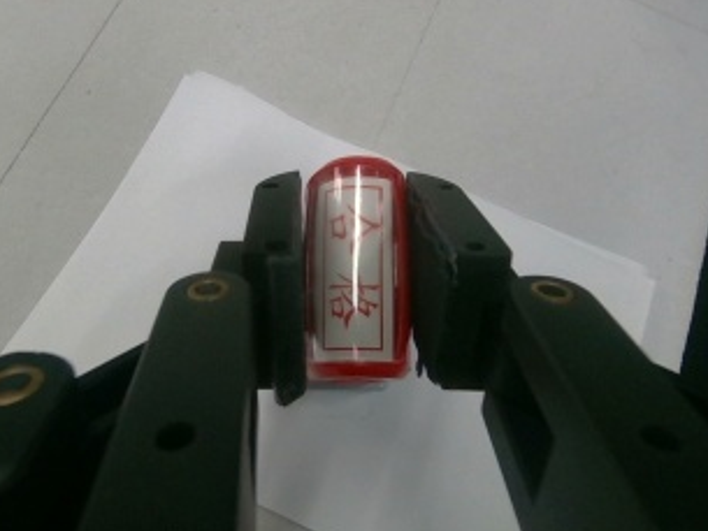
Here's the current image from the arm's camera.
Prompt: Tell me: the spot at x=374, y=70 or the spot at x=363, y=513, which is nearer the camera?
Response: The spot at x=363, y=513.

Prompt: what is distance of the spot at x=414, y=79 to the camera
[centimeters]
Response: Roughly 16.2 cm.

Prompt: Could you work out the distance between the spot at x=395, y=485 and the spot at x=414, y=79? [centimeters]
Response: Roughly 12.1 cm.

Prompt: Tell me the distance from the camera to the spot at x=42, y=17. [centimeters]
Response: Roughly 14.6 cm.

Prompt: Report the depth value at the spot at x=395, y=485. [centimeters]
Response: Roughly 13.0 cm.

